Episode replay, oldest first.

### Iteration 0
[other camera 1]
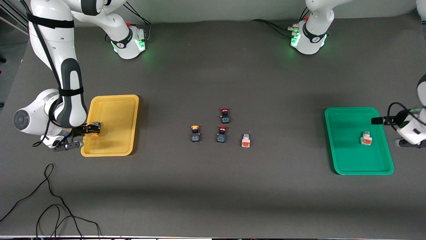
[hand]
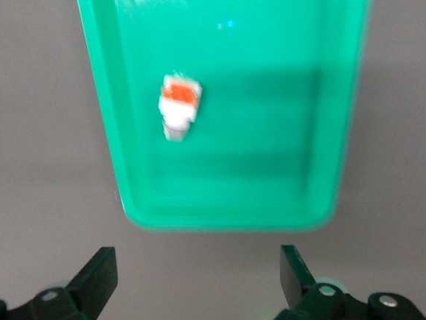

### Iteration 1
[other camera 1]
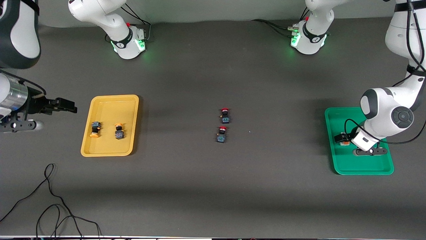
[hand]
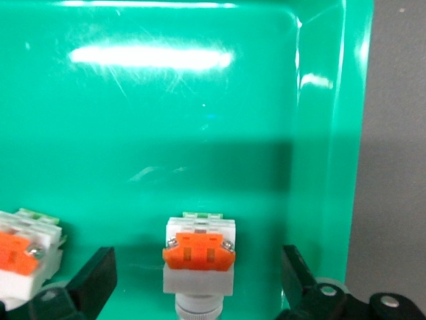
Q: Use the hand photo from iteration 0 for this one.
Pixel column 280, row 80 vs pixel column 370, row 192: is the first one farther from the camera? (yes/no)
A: No.
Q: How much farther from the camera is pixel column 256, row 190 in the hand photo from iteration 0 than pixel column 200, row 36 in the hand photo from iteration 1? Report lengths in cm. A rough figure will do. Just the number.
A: 22
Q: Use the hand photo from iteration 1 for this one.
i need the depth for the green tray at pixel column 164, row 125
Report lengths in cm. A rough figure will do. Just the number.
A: 16
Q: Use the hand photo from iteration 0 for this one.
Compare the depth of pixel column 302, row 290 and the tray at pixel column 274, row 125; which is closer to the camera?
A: pixel column 302, row 290
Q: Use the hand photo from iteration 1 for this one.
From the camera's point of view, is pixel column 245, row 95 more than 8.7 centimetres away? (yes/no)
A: Yes.
